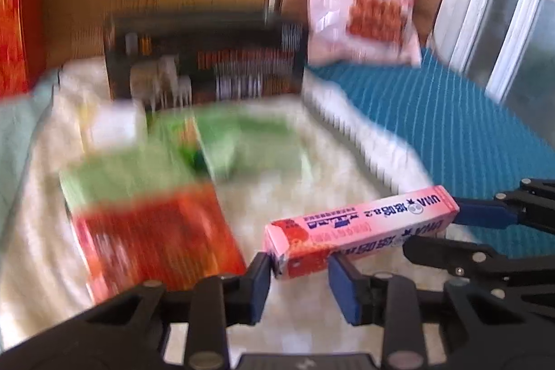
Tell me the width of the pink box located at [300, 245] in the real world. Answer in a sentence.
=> The true width of the pink box located at [300, 245] is 2.6 cm.
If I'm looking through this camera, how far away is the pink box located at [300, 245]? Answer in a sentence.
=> Seen from the camera, the pink box located at [300, 245] lies at a depth of 14.7 cm.
